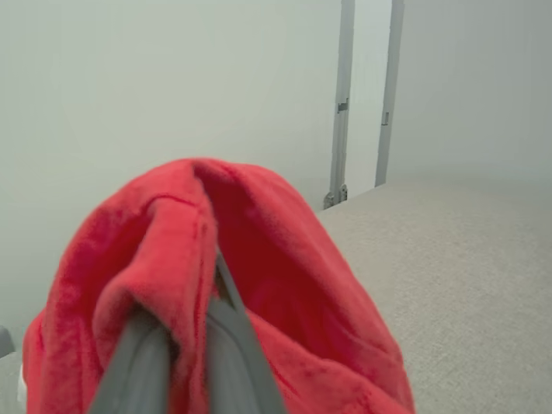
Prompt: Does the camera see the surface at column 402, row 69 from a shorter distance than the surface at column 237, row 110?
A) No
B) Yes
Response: A

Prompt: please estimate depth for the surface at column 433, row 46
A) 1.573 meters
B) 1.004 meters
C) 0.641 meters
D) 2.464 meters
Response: B

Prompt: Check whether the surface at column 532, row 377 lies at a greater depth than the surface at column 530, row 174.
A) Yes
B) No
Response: B

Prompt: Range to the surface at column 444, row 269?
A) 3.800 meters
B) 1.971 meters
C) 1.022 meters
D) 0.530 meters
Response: D

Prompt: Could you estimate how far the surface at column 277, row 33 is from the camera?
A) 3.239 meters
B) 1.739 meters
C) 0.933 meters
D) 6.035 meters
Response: C

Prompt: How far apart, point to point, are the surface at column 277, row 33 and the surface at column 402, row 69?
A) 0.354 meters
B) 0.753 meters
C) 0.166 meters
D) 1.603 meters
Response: A

